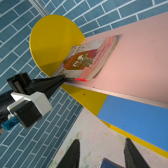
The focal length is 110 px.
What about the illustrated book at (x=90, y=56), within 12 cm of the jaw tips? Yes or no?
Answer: no
